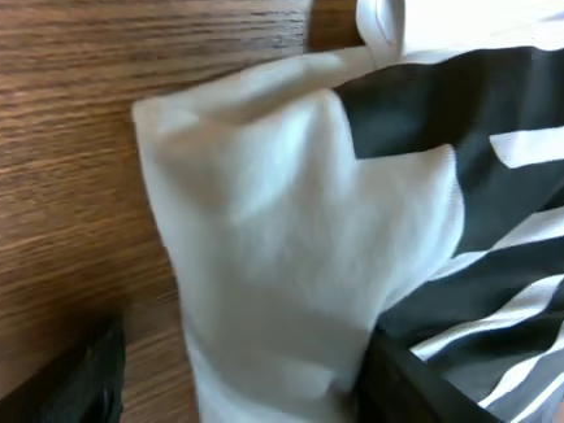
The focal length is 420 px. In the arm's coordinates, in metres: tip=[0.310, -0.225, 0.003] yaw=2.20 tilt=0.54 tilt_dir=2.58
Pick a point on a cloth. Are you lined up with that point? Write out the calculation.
Cloth: pixel (384, 177)
Where the gripper would land: (237, 339)
Offset right in the image ~ 0.025 m
Offset up in the image ~ 0.038 m
Image right, in the arm's axes = (cos(yaw), sin(yaw)) = (cos(2.20), sin(2.20)) = (-0.589, 0.808)
Image up, in the arm's axes = (-sin(yaw), cos(yaw)) = (-0.808, -0.589)
Move = offset right * image right + offset up * image up = 0.025 * (-0.589, 0.808) + 0.038 * (-0.808, -0.589) = (-0.045, -0.002) m
Target = tip + move = (0.310, -0.225) + (-0.045, -0.002) = (0.265, -0.227) m
Length of the move = sqrt((-0.045)**2 + (-0.002)**2) = 0.045 m
Lined up (within 0.02 m)? 0.045 >= 0.02, so no
